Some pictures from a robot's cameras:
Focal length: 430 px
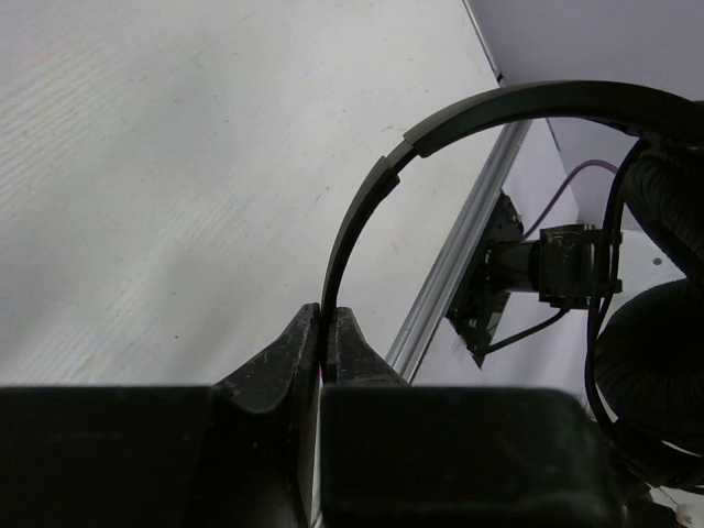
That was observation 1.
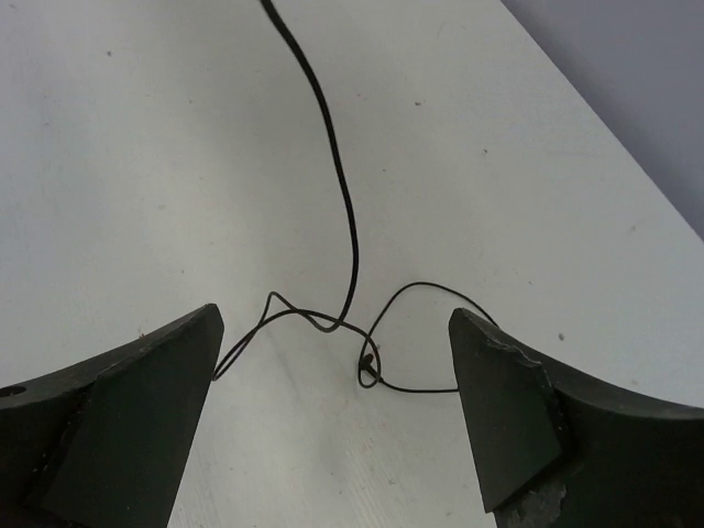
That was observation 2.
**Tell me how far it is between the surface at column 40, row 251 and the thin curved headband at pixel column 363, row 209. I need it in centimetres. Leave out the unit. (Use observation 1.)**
19.6

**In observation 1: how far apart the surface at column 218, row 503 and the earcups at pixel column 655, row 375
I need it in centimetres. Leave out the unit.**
16.5

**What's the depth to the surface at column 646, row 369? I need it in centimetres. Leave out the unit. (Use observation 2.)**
38.1

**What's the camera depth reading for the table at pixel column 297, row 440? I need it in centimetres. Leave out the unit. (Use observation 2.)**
31.9

